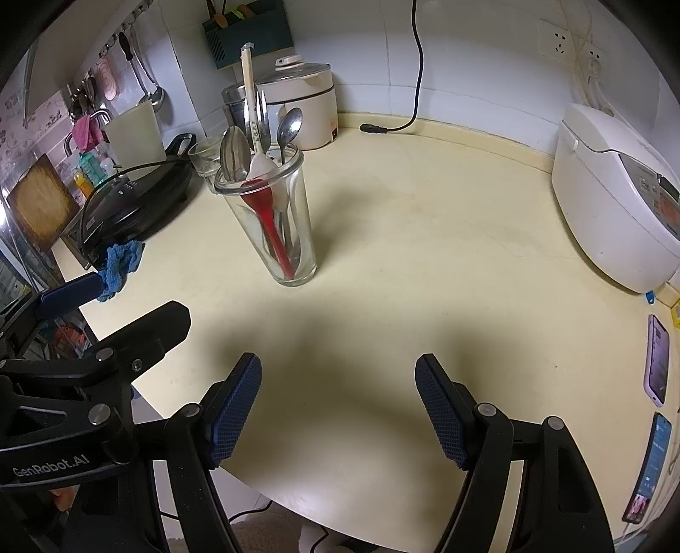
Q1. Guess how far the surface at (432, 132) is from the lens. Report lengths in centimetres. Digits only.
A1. 50.0

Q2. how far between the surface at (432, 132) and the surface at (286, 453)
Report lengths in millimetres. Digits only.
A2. 652

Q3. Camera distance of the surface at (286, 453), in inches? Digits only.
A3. 8.0

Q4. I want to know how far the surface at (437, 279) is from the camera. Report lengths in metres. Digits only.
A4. 0.290

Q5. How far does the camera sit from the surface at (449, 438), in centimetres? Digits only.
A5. 7.2

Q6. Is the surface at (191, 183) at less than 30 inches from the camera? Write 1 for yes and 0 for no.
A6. 1

